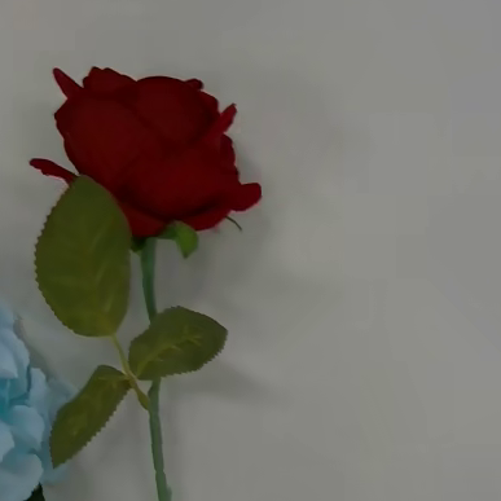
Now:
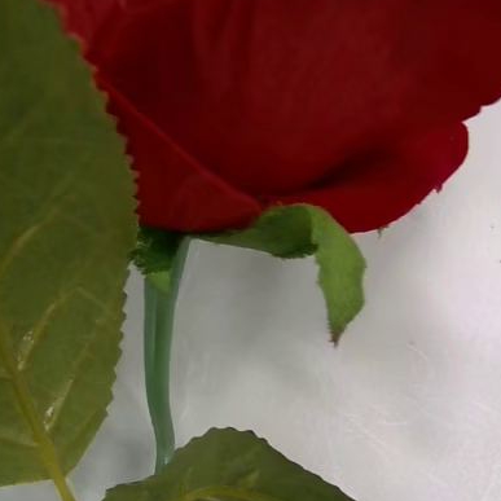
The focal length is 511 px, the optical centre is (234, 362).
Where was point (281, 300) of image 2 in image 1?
[206, 269]
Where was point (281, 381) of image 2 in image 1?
[212, 307]
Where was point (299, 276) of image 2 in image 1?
[213, 257]
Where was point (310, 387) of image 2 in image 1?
[225, 309]
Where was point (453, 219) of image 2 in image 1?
[279, 222]
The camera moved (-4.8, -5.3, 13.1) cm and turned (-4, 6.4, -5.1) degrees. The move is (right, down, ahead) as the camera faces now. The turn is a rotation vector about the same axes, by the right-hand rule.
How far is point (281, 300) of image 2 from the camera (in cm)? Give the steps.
Match in image 1: (206, 269)
Lens distortion: small
Without the rotation = (206, 269) rotated by (4, -6.4, 5.1) degrees = (158, 226)
Disparity in x = 158 - 281 = -123 px
Pixels from centre = 158 - 234 = -76 px
Depth = (focal length * move right - pixels from centre * move ahead) / disparity = (511 * (-4.8) - (-76) * 13.1) / (-123) = (-2452.8 - (-995.6)) / (-123) = -1457.2 / (-123) = 11.8 cm
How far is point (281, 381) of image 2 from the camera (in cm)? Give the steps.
Match in image 1: (212, 307)
Lens distortion: small
Without the rotation = (212, 307) rotated by (4, -6.4, 5.1) degrees = (161, 265)
Disparity in x = 161 - 281 = -120 px
Pixels from centre = 161 - 234 = -73 px
Depth = (focal length * move right - pixels from centre * move ahead) / disparity = (511 * (-4.8) - (-73) * 13.1) / (-120) = (-2452.8 - (-956.3)) / (-120) = -1496.5 / (-120) = 12.5 cm
